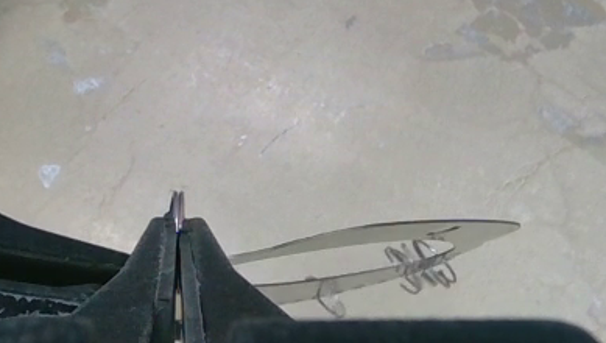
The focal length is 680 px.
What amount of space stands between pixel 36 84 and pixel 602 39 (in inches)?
15.08

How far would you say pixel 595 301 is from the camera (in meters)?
0.407

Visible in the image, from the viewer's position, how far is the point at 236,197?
1.438 feet

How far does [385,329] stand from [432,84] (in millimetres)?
426

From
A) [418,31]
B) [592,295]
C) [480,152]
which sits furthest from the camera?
[418,31]

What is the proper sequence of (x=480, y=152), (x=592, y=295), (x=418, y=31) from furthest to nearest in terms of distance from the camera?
1. (x=418, y=31)
2. (x=480, y=152)
3. (x=592, y=295)

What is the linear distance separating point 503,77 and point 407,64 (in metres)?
0.059

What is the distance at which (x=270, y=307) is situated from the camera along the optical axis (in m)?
0.097

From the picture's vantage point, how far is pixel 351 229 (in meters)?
0.427

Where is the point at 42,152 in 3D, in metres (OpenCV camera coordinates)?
(-0.183, -0.013, 0.457)

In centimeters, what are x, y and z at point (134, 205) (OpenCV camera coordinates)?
(-11.2, 2.2, 44.2)

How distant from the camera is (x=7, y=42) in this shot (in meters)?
0.488

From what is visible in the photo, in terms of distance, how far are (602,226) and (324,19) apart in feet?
0.690

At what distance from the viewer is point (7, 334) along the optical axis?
0.111 ft

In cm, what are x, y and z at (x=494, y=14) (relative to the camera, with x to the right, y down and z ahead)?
(12.4, -10.4, 46.4)

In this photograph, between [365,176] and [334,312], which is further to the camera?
[365,176]

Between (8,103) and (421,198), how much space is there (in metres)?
0.296

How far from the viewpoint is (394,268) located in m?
0.416

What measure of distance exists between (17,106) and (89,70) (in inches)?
2.35

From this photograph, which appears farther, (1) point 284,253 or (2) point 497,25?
(2) point 497,25

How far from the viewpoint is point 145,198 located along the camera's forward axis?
44.2 centimetres

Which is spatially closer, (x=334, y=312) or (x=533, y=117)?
(x=334, y=312)

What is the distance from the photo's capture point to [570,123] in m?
0.438
